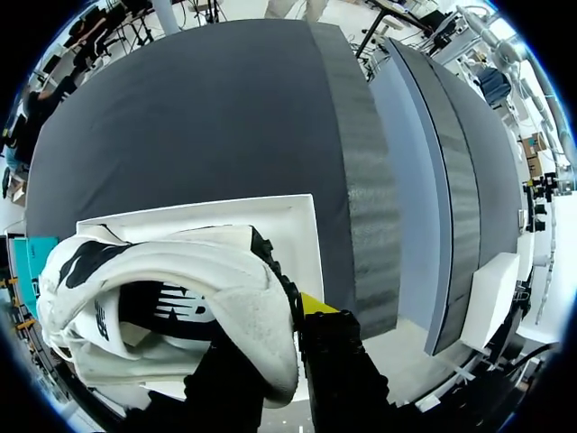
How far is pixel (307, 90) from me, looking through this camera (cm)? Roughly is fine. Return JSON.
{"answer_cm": 36}

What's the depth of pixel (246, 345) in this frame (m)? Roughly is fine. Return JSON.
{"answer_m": 0.06}

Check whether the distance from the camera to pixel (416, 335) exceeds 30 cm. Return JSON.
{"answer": true}

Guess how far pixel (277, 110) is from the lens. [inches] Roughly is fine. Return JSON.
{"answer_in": 14}

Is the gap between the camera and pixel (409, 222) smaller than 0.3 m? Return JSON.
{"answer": false}

